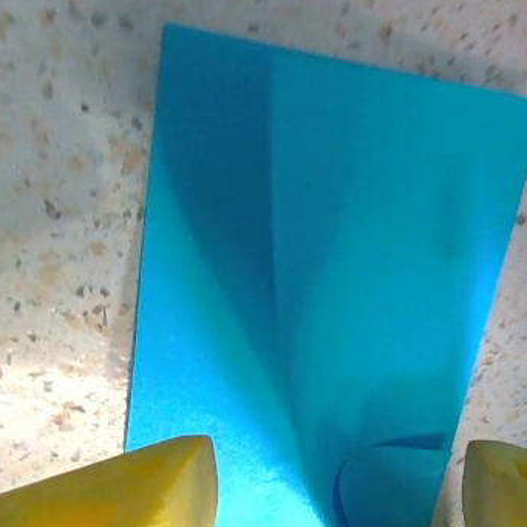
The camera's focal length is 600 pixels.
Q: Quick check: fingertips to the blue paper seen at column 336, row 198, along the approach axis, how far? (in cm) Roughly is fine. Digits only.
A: 7
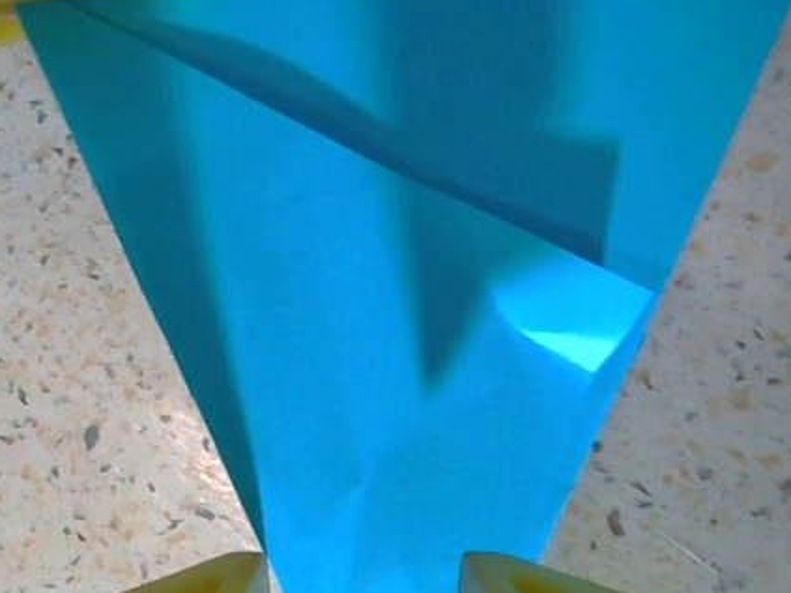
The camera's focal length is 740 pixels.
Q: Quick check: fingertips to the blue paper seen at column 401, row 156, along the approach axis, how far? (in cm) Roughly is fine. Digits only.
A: 5
